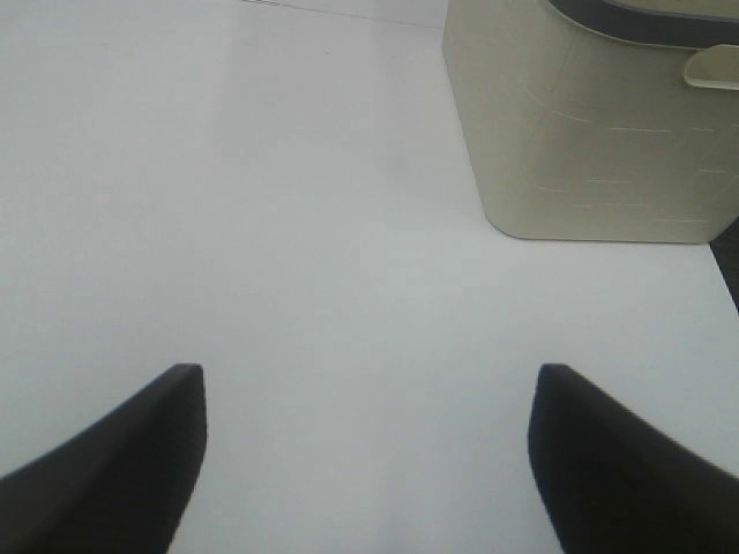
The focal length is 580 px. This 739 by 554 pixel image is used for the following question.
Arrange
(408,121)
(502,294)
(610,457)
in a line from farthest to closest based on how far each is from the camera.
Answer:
(408,121) > (502,294) > (610,457)

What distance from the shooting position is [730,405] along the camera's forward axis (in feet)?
1.295

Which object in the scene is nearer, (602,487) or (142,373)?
(602,487)

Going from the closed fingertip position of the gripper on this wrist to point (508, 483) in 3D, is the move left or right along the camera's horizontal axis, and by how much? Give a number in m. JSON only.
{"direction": "right", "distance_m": 0.082}

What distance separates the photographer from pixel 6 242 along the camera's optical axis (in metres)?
0.420

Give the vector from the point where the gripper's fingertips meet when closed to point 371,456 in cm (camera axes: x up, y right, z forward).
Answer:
(-8.9, 0.1, 22.7)

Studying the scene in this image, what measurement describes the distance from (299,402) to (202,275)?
0.122 m

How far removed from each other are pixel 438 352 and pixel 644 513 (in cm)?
32.1

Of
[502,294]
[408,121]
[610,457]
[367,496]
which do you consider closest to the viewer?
[610,457]

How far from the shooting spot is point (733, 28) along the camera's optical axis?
323mm

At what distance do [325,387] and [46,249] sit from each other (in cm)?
22.7

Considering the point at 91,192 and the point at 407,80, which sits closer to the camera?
the point at 91,192

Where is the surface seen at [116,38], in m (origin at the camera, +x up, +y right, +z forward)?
(0.224, -0.260, 0.598)

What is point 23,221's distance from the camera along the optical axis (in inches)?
17.10

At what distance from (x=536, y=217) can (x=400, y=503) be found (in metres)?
0.239

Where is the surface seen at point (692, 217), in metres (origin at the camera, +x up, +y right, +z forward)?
(0.031, 0.254, 0.459)

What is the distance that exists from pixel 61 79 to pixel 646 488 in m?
0.605

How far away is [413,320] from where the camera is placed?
1.357ft

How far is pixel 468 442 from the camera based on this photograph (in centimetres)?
35.9

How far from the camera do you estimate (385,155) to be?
1.733 feet

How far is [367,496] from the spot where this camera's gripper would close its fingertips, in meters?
0.237

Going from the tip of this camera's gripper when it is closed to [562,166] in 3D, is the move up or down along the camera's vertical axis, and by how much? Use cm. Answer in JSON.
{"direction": "up", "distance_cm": 9.5}

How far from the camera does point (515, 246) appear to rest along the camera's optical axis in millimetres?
471

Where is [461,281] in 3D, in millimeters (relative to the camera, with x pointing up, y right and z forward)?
(-19, 70, 441)

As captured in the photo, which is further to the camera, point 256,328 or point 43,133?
point 43,133

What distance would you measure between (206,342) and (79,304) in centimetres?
9.1

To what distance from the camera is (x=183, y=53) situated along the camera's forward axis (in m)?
0.593
